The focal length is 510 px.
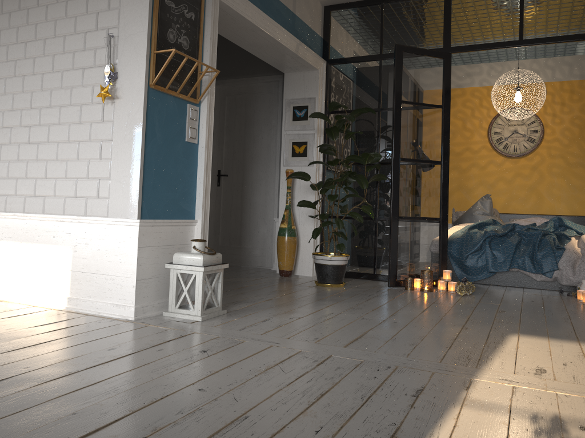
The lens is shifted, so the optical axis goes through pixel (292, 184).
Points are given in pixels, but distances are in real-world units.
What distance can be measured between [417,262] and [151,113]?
2922 millimetres

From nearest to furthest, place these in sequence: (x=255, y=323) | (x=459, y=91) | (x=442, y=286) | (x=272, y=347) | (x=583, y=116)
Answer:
(x=272, y=347) < (x=255, y=323) < (x=442, y=286) < (x=583, y=116) < (x=459, y=91)

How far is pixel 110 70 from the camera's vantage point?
10.3ft

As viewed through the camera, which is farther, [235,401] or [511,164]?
[511,164]

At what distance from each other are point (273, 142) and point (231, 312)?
10.0ft

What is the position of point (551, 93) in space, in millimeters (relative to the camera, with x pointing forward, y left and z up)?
(7036, -3606, 1273)

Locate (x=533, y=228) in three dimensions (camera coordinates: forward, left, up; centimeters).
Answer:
(541, -258, -48)

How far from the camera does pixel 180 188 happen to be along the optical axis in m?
3.39

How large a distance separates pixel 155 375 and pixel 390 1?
15.0 feet

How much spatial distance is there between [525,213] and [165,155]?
18.5 ft

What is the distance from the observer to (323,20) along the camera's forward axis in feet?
18.6

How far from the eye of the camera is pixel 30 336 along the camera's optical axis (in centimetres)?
255

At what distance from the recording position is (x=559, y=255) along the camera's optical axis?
15.9ft

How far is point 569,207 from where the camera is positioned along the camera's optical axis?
22.5 feet

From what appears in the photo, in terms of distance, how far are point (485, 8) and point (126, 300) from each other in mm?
4219

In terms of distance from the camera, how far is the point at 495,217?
638 centimetres

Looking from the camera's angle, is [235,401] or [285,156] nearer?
[235,401]

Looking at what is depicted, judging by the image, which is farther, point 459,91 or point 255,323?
point 459,91

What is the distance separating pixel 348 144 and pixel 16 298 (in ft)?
11.2

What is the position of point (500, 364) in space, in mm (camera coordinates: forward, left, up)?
(2353, -969, -840)

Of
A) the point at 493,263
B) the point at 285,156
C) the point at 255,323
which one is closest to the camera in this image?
the point at 255,323

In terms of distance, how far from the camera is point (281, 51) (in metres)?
4.90

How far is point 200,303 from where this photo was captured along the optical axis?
10.0 ft
